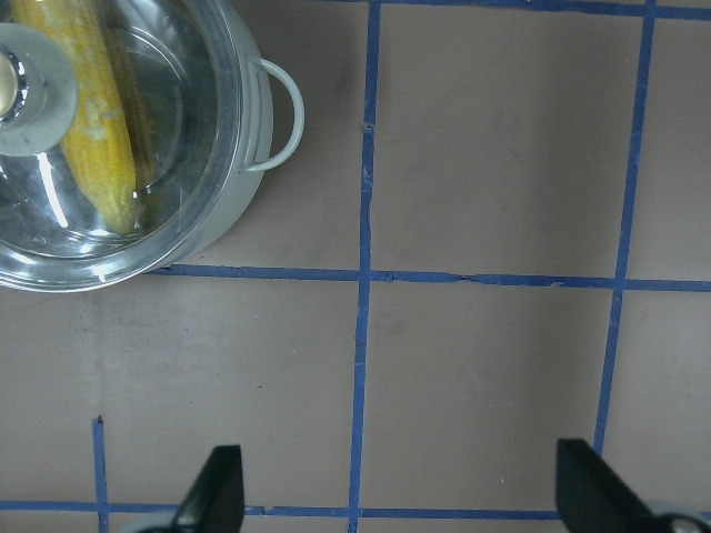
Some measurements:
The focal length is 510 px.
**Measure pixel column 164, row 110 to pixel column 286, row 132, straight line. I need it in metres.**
0.099 m

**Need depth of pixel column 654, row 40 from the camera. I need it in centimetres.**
44.3 cm

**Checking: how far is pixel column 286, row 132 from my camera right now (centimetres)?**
44.4 cm

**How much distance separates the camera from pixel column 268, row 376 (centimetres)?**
48.1 cm

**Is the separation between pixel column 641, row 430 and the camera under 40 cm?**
no

